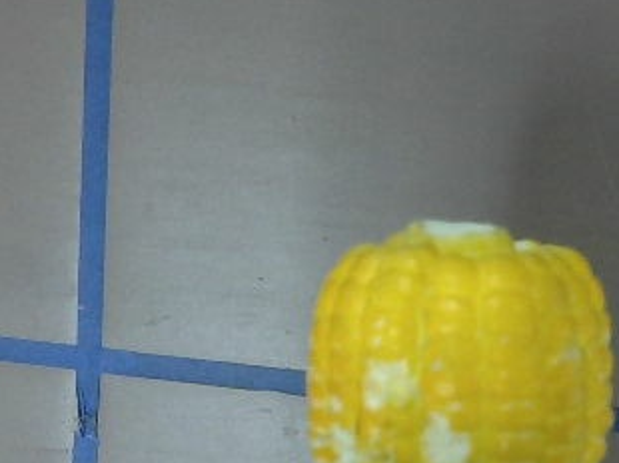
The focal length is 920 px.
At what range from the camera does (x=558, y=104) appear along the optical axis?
329mm

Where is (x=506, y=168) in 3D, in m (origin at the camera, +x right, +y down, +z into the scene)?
(0.072, -0.023, 0.335)

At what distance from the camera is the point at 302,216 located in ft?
1.143

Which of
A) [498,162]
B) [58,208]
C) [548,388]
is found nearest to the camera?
[548,388]

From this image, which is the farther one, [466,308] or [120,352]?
[120,352]

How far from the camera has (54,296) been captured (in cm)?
36.7

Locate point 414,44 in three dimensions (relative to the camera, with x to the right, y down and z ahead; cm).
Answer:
(3.8, -6.7, 33.3)

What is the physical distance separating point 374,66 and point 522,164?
6.5 centimetres

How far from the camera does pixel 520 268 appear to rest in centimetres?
14.3

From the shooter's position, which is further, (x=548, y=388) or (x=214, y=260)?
(x=214, y=260)

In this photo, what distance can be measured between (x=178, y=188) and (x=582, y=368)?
0.235 meters

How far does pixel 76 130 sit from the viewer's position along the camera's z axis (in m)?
0.356

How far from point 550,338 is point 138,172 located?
0.796 feet

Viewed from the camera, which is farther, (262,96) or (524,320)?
(262,96)

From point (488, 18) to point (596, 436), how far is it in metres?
0.216

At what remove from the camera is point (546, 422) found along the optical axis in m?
0.136

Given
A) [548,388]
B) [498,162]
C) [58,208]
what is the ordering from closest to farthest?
[548,388], [498,162], [58,208]

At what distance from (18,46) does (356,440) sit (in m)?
0.262

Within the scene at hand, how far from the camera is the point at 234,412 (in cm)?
36.3

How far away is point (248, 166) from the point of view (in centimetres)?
34.9

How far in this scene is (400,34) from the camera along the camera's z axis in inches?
13.13

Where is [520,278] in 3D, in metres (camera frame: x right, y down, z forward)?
(0.033, 0.007, 0.141)
